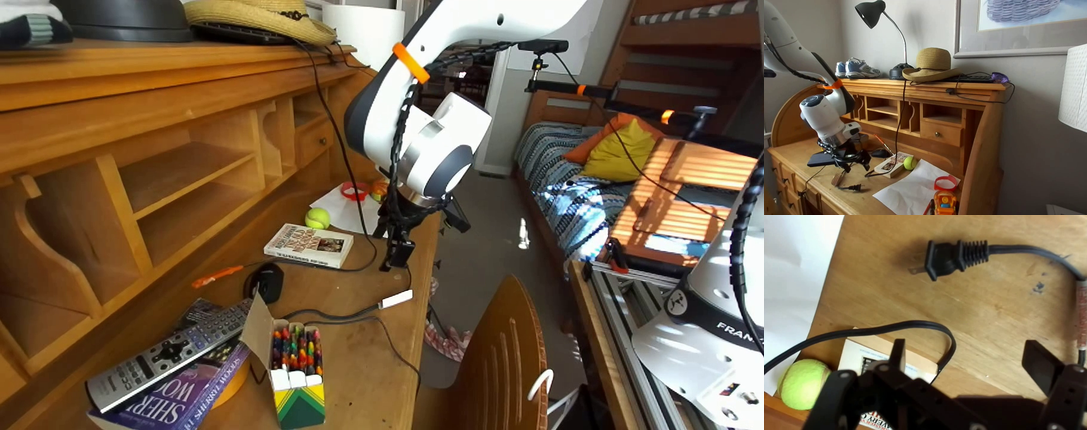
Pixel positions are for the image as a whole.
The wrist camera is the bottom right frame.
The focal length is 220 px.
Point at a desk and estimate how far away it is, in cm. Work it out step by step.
Position in the image: (983, 310)
Opposite edges: (817, 307), (1074, 307)
Size in the image = 1074 − 817 = 257 px
Physical size ≈ 24.3 cm
Distance from the camera = focal length × physical size ÷ size in the image = 220 × 24.3 ÷ 257 = 20.8 cm
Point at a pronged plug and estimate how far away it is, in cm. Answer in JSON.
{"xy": [946, 259], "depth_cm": 15.2}
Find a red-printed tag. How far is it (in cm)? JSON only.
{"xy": [1083, 313], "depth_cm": 17.1}
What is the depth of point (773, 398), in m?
0.387
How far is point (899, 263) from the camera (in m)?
0.185
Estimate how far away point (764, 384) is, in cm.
28.8
